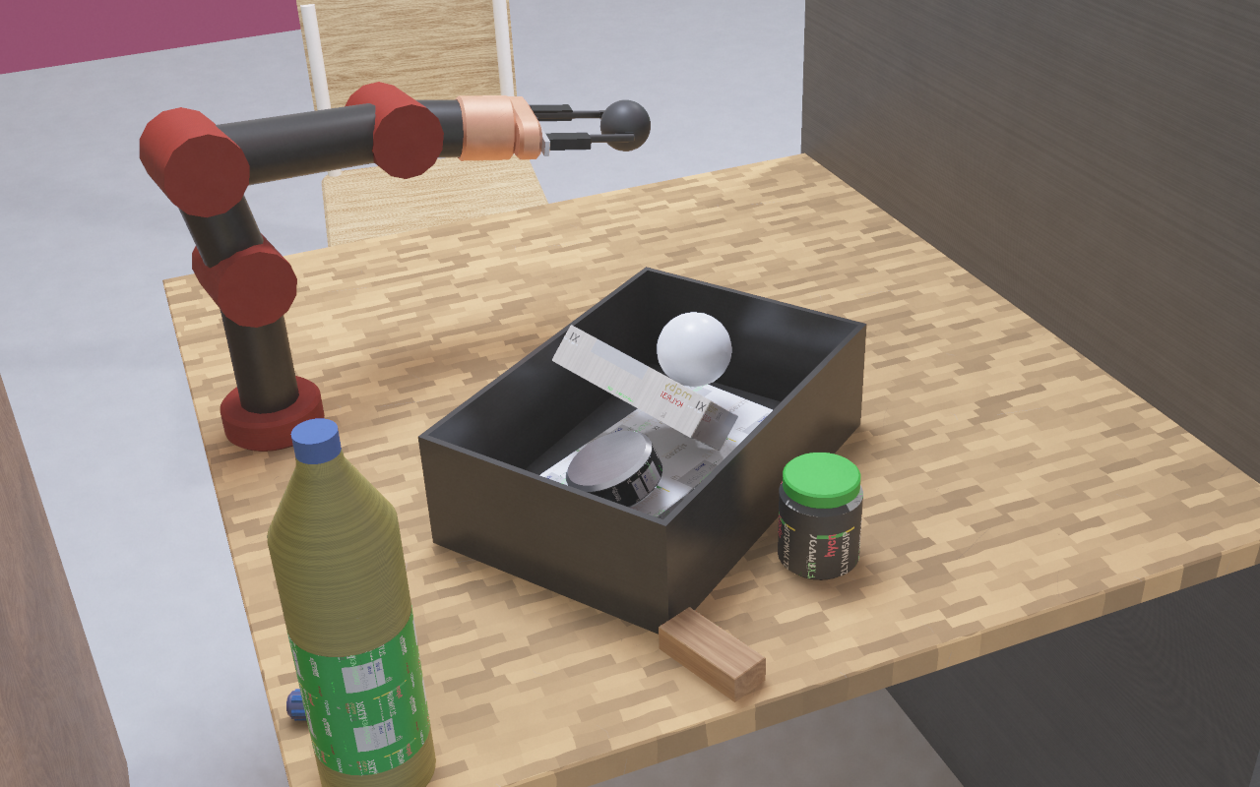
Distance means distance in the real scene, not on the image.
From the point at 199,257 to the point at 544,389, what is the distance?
36.7cm

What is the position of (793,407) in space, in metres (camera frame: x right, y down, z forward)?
(0.151, 0.013, 1.276)

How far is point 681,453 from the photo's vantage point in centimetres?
133.8

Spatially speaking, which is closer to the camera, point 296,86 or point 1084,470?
point 1084,470

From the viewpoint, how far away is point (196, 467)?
9.306ft

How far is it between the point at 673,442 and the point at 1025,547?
34.2 cm

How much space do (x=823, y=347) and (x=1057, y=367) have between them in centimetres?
29.4

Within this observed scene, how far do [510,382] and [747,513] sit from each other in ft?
0.861

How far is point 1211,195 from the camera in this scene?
4.274 ft

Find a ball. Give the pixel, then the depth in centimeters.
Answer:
(626, 123), 152.4 centimeters

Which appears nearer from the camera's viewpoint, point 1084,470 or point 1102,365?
point 1084,470

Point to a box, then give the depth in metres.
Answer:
[645,389], 1.278 metres

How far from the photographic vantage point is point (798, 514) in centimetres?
119.8

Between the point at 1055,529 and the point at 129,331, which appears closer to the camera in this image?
the point at 1055,529

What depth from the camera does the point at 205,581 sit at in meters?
2.524

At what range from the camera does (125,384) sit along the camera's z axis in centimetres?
313.0

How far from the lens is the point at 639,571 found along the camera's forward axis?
1157mm

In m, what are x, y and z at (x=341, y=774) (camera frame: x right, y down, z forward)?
(-0.210, 0.278, 1.011)

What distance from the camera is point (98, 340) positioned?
10.846 ft
